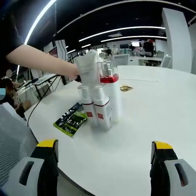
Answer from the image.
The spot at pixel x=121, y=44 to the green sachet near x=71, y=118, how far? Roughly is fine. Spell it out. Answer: five hundred seventy-three centimetres
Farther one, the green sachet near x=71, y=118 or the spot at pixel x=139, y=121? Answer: the green sachet near x=71, y=118
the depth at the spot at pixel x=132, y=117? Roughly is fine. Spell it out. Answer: twenty-four centimetres
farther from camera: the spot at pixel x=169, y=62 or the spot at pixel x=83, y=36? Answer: the spot at pixel x=83, y=36
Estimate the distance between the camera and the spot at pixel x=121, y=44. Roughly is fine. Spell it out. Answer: four hundred fifty-six centimetres
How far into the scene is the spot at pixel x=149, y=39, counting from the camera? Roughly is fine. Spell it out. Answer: three hundred eighty-two centimetres
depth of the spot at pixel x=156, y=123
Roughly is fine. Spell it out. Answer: nineteen centimetres
